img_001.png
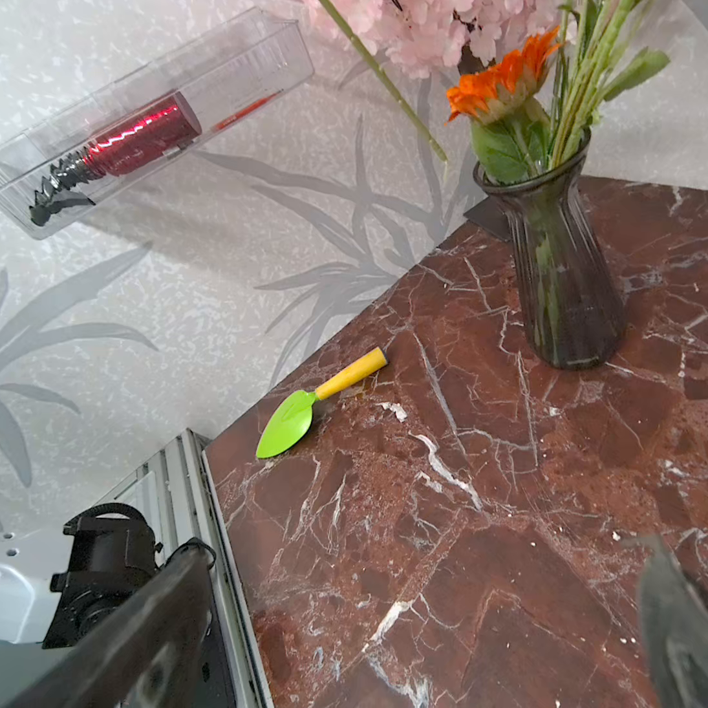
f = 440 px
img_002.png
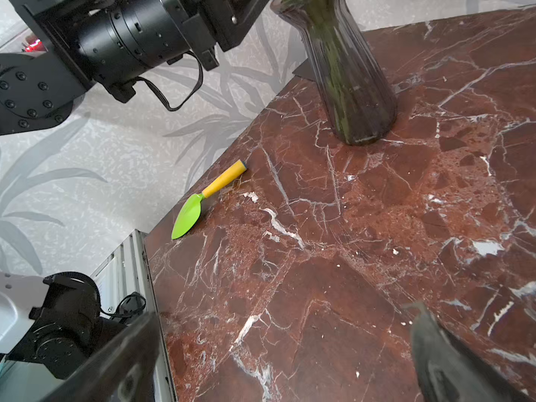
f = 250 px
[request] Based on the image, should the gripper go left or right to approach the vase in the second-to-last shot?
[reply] right
